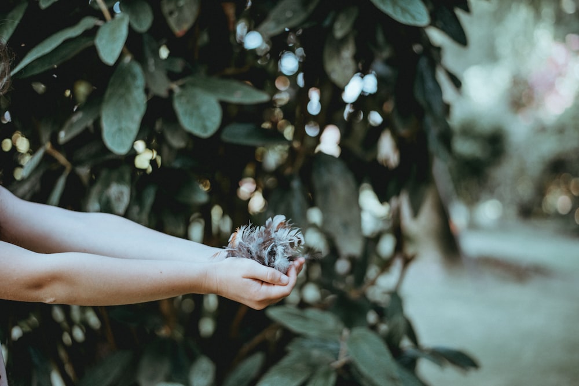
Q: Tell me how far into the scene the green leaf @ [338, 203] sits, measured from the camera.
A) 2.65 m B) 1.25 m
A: B
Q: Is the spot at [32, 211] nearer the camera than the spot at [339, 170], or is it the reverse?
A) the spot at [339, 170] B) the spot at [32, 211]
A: B
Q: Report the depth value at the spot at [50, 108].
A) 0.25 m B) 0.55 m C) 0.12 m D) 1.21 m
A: D
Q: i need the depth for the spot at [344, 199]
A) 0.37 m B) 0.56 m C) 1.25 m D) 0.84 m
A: C
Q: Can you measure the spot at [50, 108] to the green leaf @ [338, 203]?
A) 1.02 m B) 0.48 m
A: B
